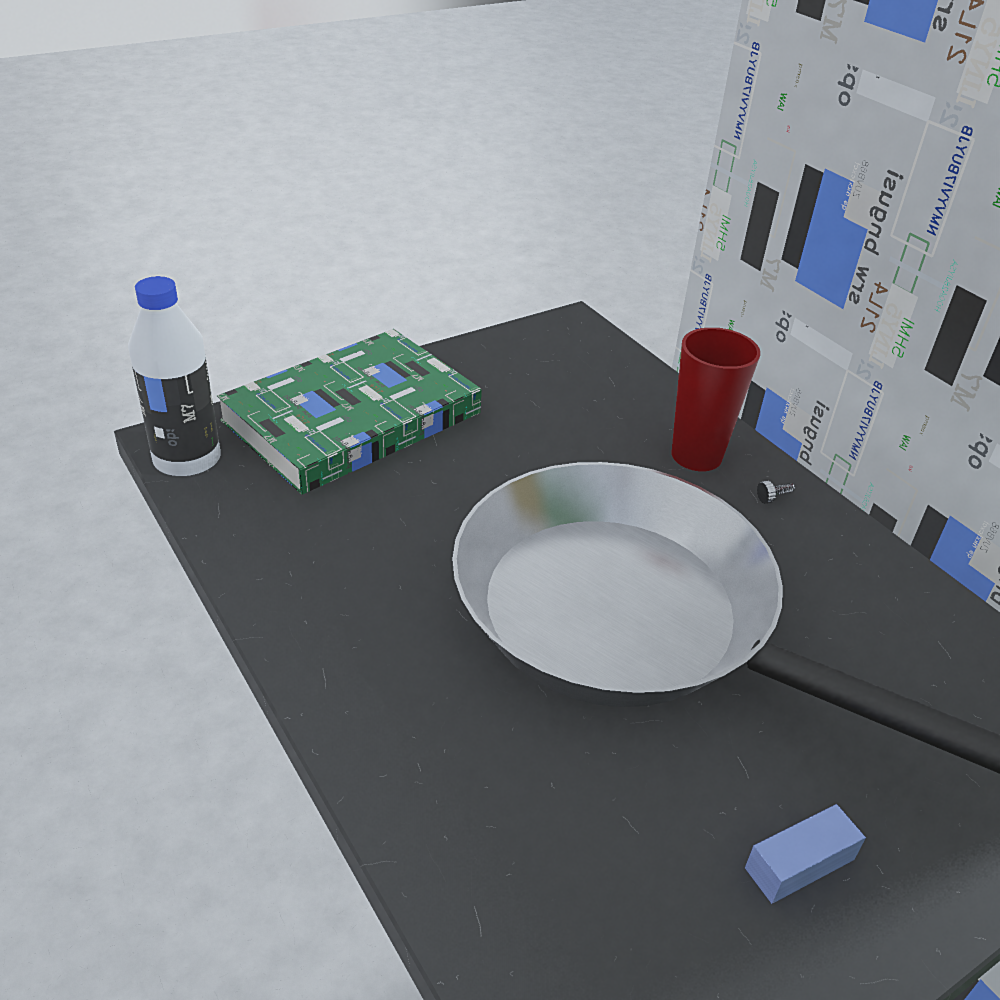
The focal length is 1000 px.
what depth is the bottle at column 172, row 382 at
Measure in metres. 0.794
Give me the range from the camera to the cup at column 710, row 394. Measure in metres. 0.836
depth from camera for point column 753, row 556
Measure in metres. 0.762
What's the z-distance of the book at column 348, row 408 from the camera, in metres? 0.895
